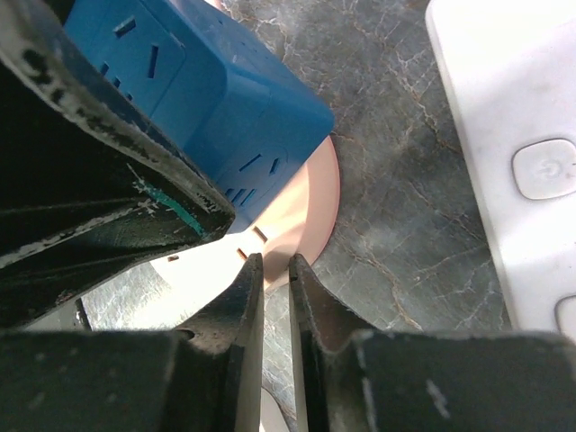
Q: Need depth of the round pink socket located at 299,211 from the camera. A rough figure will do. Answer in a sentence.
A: The round pink socket located at 299,211 has a depth from the camera of 14 centimeters.
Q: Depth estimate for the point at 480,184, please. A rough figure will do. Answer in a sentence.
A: Seen from the camera, the point at 480,184 lies at a depth of 11 centimeters.
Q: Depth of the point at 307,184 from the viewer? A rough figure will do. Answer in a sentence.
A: In camera coordinates, the point at 307,184 has a depth of 14 centimeters.
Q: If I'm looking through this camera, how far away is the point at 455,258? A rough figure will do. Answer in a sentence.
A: Measured from the camera, the point at 455,258 is 14 centimeters away.
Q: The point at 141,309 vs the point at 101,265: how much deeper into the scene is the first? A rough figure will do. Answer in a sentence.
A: Compared with the point at 101,265, the point at 141,309 is farther from the lens by 15 centimeters.
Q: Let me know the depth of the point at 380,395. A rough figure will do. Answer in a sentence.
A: The depth of the point at 380,395 is 3 centimeters.
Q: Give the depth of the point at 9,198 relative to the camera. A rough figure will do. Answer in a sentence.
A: Relative to the camera, the point at 9,198 sits at a depth of 6 centimeters.
